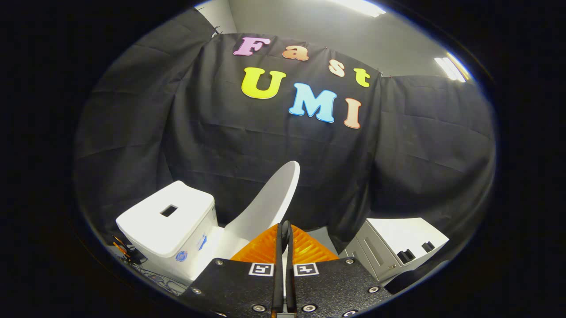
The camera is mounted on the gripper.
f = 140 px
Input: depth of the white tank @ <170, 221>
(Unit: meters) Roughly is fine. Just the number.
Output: 0.26
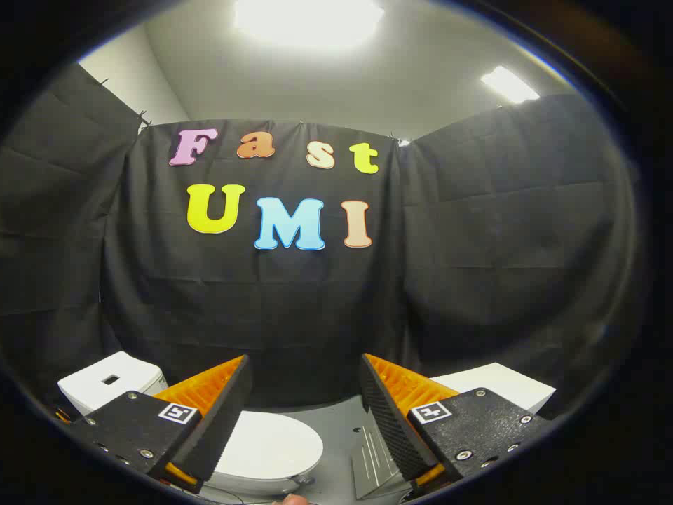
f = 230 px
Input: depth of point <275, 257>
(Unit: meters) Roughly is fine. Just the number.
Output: 1.13
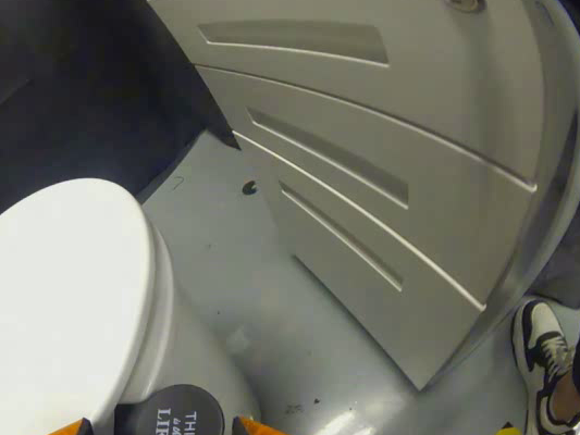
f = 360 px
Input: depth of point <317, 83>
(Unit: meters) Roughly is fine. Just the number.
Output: 0.24
